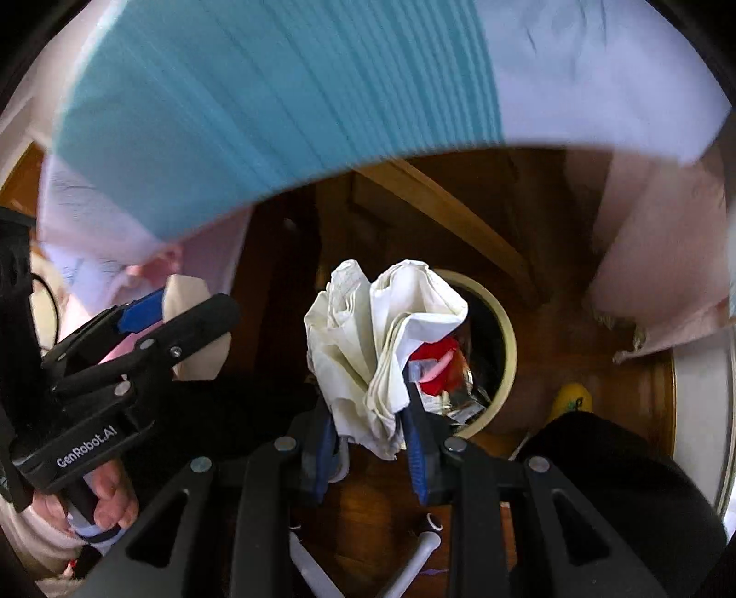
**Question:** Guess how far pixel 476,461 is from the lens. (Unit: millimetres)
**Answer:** roughly 69 millimetres

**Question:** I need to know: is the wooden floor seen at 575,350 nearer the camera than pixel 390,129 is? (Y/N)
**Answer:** N

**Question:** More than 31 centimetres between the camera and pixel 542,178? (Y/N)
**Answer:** Y

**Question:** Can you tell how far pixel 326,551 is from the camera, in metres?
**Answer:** roughly 0.49 metres

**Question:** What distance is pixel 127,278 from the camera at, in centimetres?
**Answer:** roughly 26 centimetres

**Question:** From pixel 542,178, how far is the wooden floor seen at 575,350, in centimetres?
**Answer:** roughly 44 centimetres

